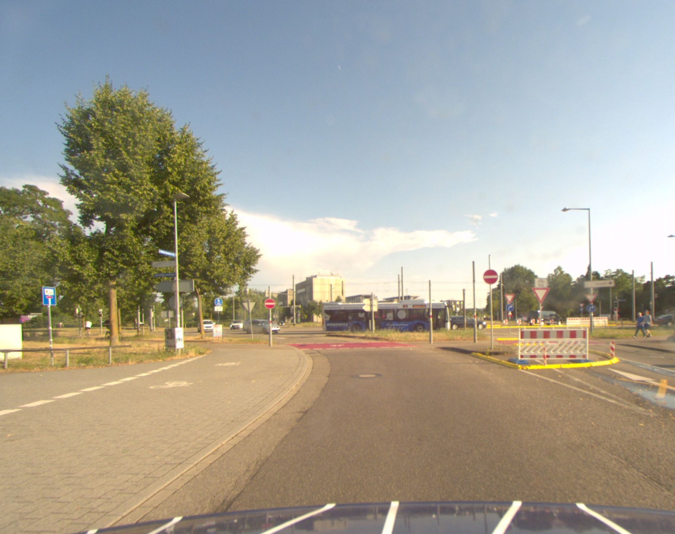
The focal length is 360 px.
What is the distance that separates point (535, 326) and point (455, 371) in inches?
1417

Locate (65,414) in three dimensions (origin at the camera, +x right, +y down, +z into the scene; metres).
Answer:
(-4.86, 2.72, 7.16)

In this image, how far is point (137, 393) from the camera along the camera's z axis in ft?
29.2

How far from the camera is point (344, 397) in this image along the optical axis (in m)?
7.44

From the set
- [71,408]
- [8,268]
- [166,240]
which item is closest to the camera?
[71,408]

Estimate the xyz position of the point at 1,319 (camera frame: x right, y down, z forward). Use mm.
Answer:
(-22542, 3894, 28669)

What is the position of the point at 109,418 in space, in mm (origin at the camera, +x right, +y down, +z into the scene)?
(-3822, 2639, 6608)

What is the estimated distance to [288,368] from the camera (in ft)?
39.8

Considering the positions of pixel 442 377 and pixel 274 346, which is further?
pixel 274 346

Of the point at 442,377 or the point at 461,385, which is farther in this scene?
the point at 442,377

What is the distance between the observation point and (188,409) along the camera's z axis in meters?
7.09

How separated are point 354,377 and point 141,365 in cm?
902

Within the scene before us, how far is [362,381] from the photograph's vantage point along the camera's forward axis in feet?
30.0

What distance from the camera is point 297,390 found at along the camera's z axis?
8.53m

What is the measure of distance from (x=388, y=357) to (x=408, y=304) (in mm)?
18906

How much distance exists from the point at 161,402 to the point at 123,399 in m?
1.04

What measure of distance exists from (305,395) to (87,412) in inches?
153

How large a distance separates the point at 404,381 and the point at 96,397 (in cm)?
686

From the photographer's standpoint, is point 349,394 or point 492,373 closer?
point 349,394

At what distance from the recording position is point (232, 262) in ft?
98.8

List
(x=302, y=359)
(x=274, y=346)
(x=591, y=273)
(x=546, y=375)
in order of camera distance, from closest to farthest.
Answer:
(x=546, y=375) < (x=302, y=359) < (x=274, y=346) < (x=591, y=273)

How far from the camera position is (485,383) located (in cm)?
815

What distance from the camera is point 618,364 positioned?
10082 millimetres
